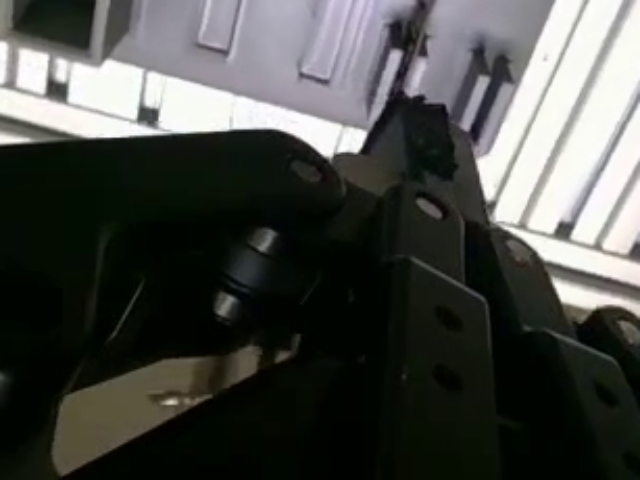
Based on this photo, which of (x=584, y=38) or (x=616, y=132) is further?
(x=616, y=132)

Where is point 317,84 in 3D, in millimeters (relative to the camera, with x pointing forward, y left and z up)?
(339, 1, 64)

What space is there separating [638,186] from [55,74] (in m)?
0.265

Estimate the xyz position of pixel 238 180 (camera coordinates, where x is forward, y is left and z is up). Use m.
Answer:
(0.102, 0.010, 0.007)

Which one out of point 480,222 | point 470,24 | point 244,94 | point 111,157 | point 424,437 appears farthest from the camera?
point 244,94

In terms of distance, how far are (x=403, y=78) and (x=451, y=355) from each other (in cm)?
24.9

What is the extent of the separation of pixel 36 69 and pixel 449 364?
314 millimetres

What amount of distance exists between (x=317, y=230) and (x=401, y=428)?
38 mm

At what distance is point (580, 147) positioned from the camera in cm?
35.9

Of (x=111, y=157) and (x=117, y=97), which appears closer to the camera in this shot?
(x=111, y=157)

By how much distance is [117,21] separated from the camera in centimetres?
31.2

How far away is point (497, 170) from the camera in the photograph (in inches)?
14.58

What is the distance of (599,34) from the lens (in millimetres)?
329

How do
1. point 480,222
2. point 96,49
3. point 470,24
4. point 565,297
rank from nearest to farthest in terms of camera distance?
point 480,222 → point 96,49 → point 470,24 → point 565,297

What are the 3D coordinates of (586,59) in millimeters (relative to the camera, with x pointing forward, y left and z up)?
(335, -112, 76)

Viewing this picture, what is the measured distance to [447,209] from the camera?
120 mm

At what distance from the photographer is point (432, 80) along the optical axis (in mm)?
335

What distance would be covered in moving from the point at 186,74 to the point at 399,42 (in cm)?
9.0

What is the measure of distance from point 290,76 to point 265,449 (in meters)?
0.277

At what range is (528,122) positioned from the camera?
13.96 inches

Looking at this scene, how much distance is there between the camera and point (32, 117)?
0.372m

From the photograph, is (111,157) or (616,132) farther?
(616,132)

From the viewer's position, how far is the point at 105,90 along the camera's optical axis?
1.182 ft
